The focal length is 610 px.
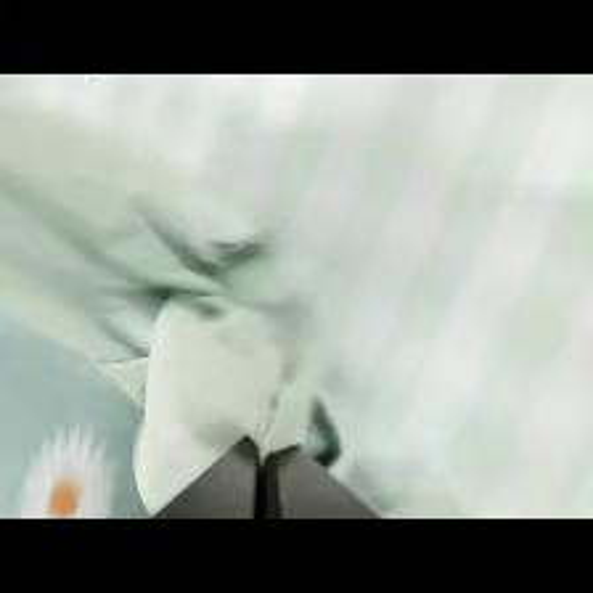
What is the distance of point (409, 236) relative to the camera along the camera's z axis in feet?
1.528

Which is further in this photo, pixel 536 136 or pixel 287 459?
pixel 536 136

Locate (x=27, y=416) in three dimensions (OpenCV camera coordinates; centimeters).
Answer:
(-23.6, 9.0, 62.5)

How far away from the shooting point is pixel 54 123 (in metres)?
0.649

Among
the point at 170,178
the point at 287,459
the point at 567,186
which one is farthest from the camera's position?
the point at 170,178

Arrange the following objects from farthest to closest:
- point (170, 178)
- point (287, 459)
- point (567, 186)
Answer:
1. point (170, 178)
2. point (567, 186)
3. point (287, 459)

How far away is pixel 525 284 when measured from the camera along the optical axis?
0.424m

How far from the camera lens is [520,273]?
1.398 feet

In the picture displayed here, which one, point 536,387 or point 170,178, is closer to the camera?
point 536,387

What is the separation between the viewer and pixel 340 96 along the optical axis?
0.500m

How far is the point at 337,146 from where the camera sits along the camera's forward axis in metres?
0.499

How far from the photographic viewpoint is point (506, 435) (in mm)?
419

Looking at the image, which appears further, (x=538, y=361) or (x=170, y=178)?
(x=170, y=178)

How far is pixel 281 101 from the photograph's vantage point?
529 mm

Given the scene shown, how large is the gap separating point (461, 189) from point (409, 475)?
213 millimetres

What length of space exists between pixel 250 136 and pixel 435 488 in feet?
1.101

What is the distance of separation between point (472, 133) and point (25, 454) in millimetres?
506

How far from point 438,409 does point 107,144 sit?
414mm

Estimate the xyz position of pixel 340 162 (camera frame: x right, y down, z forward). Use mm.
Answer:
(68, -137, 498)

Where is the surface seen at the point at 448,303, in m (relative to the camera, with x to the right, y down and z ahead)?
(0.141, -0.019, 0.448)

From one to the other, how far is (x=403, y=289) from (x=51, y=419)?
36.9cm

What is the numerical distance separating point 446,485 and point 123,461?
11.31 inches

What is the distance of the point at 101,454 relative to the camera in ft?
1.865
